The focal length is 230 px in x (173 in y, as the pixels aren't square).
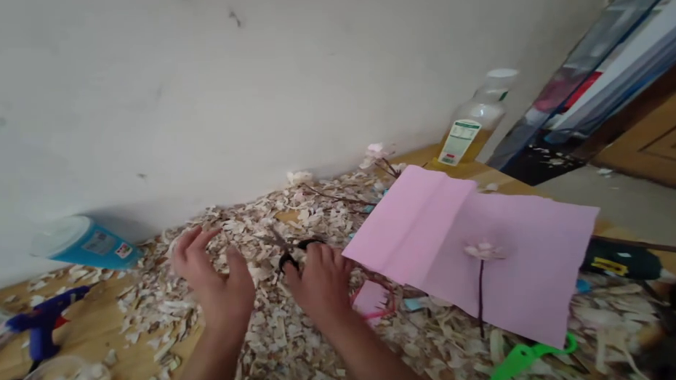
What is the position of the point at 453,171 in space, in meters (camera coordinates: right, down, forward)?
(0.245, -0.052, 0.563)

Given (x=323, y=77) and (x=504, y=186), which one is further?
(x=504, y=186)

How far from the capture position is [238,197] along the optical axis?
488mm

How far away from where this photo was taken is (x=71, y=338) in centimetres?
30.0

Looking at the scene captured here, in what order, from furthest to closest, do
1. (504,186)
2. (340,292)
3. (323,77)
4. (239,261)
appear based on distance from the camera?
(504,186) → (323,77) → (340,292) → (239,261)

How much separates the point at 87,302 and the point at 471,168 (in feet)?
2.77

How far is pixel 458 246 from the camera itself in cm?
37.2

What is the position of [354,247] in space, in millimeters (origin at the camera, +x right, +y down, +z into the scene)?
(21, 114, 346)

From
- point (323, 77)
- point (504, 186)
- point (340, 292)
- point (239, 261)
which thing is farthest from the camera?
point (504, 186)

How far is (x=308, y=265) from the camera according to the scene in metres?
0.33

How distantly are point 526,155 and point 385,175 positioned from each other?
1505 millimetres

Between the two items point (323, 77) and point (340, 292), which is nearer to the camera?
point (340, 292)

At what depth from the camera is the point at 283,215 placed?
0.48m

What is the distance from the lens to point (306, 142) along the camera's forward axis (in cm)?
49.0

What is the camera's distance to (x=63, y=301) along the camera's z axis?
301 mm

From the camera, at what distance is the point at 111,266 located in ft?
1.18

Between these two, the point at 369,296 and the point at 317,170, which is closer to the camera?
the point at 369,296

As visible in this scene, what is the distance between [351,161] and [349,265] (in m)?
0.32

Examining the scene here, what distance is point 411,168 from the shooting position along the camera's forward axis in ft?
1.45

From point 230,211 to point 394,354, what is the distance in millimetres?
426

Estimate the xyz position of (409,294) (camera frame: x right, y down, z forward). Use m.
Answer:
(0.100, 0.205, 0.357)

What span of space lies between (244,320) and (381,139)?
50.5cm

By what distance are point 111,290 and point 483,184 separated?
78.6 cm
